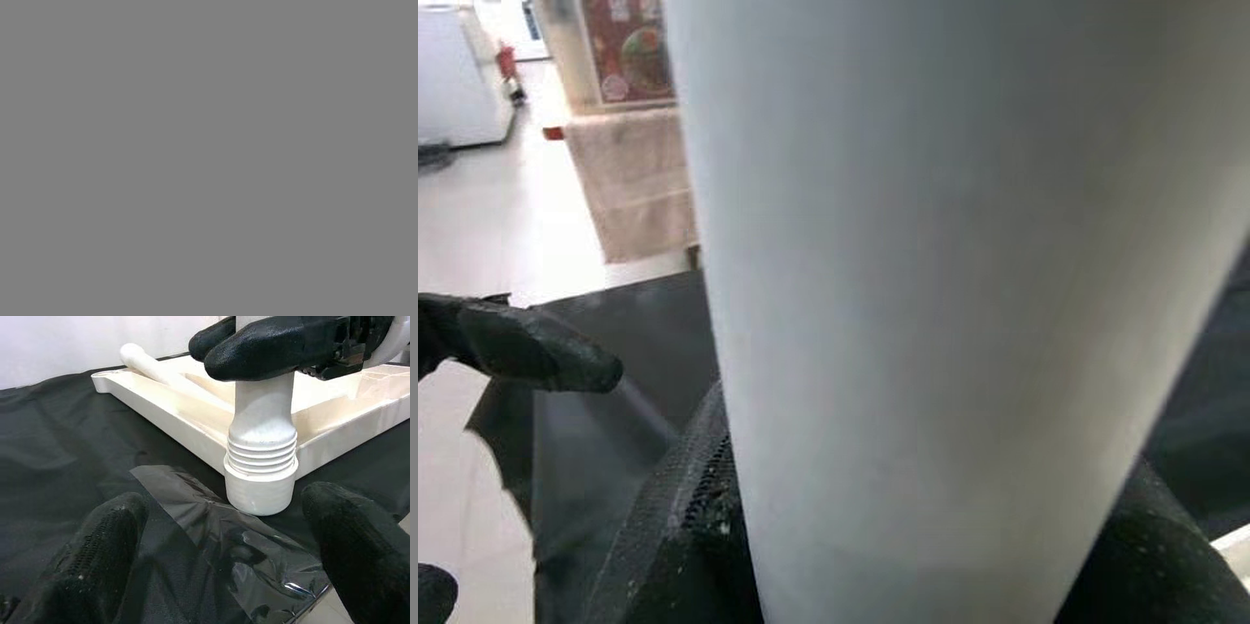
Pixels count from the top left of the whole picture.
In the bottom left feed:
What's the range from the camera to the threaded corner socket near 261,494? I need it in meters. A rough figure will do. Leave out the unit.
0.19
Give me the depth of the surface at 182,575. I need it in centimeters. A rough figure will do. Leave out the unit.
16
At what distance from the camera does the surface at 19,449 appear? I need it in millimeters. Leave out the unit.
342
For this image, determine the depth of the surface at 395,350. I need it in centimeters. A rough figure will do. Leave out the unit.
15
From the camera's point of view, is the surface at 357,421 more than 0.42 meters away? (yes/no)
no
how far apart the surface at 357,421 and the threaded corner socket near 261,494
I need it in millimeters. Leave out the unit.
135
